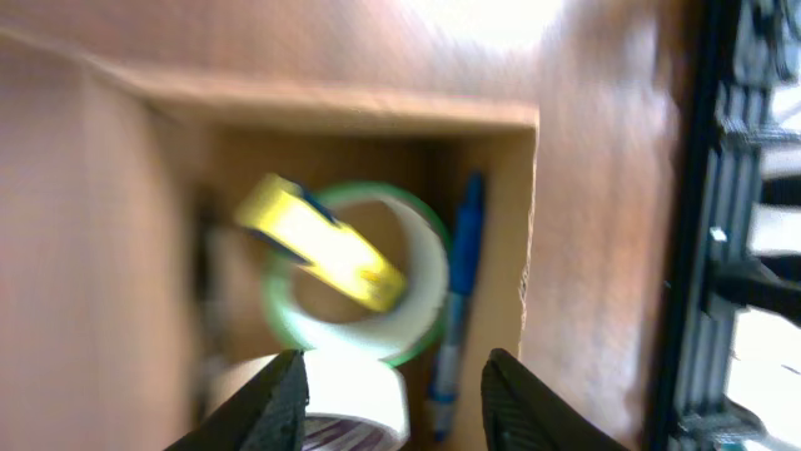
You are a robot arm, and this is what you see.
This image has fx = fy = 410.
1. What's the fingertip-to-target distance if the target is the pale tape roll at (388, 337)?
12.0 centimeters
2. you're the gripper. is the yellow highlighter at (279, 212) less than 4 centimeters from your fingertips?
no
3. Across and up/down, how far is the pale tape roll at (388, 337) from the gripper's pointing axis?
left by 0.6 centimeters and down by 7.3 centimeters
